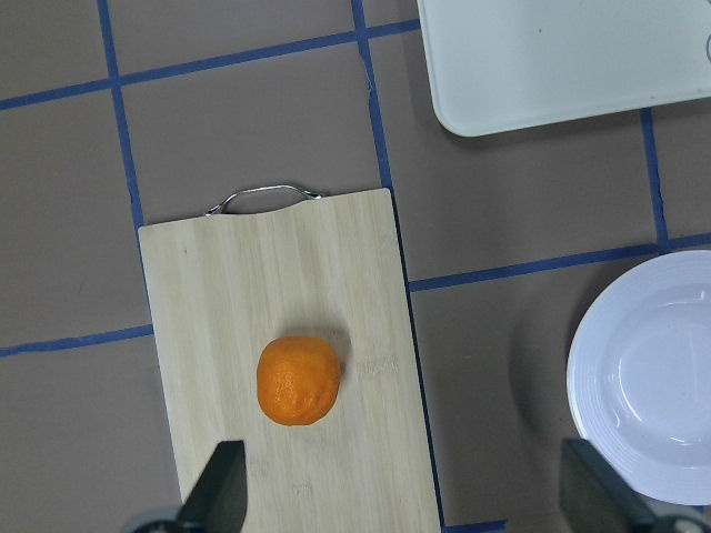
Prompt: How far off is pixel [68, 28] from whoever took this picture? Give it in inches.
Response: 19.3

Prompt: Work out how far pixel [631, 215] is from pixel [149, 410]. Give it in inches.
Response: 19.5

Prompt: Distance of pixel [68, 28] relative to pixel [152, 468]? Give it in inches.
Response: 17.1

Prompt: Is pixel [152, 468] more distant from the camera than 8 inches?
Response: yes

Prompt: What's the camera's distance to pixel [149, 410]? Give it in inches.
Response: 19.8

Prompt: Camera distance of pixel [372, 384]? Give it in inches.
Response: 19.1

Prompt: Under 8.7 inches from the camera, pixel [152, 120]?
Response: no

